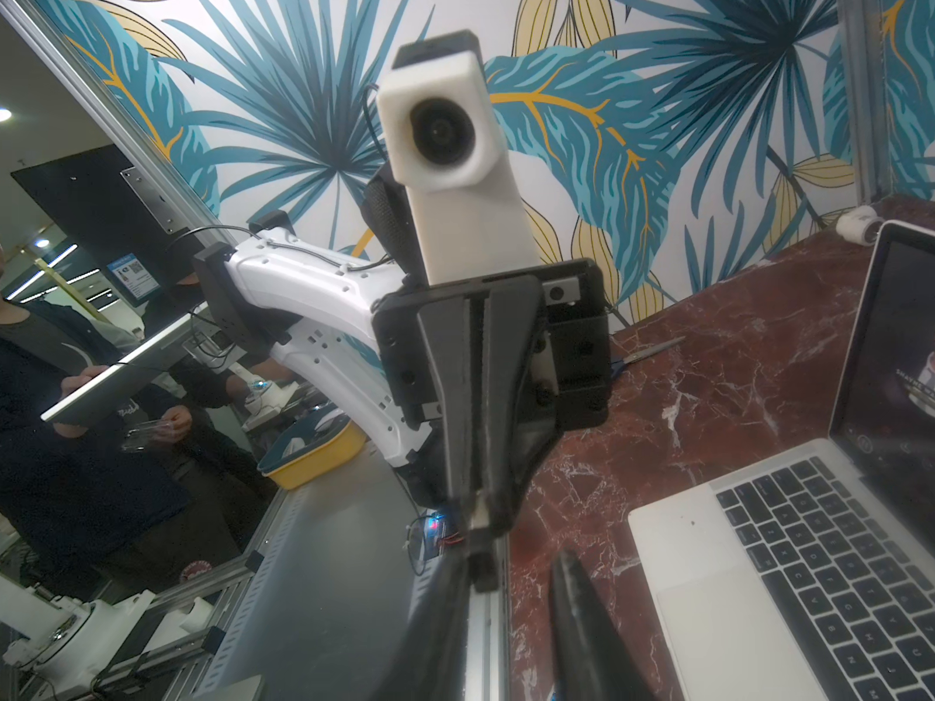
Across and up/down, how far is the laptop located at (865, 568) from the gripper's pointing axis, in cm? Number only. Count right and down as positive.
27.9, 19.5
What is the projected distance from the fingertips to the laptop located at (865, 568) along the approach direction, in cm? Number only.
14.2
